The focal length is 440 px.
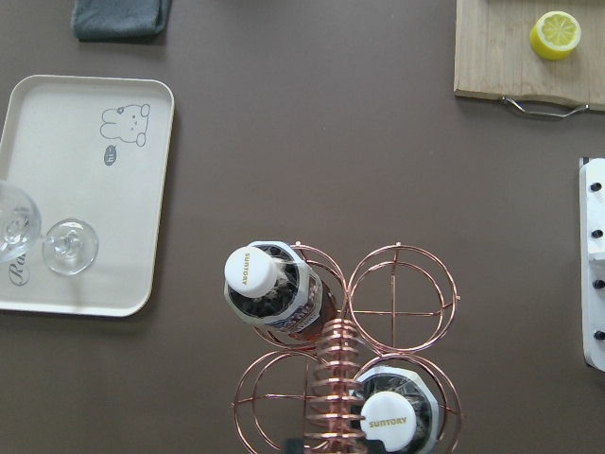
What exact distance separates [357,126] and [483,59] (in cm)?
19.3

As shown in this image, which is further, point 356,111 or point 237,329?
point 356,111

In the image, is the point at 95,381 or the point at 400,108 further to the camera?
the point at 400,108

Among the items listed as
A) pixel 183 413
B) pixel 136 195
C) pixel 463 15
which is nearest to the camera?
pixel 183 413

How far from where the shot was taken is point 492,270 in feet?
1.794

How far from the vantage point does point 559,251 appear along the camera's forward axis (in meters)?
0.551

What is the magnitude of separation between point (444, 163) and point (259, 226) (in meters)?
0.255

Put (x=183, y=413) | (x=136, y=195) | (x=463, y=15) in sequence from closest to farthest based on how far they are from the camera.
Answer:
(x=183, y=413), (x=136, y=195), (x=463, y=15)

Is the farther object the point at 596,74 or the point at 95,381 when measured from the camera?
the point at 596,74

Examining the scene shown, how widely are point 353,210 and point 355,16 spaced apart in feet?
0.921

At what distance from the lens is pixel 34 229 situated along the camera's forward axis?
446mm

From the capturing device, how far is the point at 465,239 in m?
0.555

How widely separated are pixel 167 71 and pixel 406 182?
0.356 metres

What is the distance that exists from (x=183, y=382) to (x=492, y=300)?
38.7 centimetres

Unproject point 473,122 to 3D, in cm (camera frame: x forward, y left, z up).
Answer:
(58.5, -22.6, 14.2)

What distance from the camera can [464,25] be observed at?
604mm

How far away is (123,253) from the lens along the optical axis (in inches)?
21.74

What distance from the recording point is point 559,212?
0.561 meters

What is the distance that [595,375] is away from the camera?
52.1cm

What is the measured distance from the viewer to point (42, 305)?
1.765 ft

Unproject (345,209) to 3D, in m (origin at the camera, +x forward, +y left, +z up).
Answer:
(0.563, -0.054, 0.026)

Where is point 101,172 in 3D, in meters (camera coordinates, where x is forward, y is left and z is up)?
(0.573, 0.262, 0.074)

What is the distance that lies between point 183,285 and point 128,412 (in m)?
0.160
